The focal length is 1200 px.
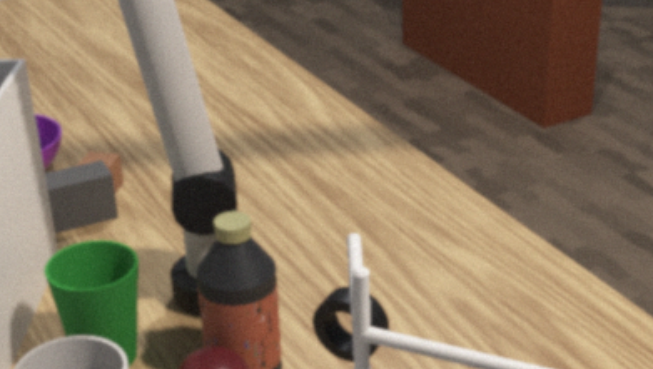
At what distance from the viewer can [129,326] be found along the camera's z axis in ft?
3.393

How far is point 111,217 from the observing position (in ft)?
4.209

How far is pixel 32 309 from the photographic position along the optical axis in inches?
44.37

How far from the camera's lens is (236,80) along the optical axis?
159.2 cm

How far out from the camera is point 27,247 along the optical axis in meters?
1.113

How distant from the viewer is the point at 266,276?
0.982 metres

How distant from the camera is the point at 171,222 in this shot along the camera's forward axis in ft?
4.181

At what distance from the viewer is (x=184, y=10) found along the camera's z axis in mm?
1825
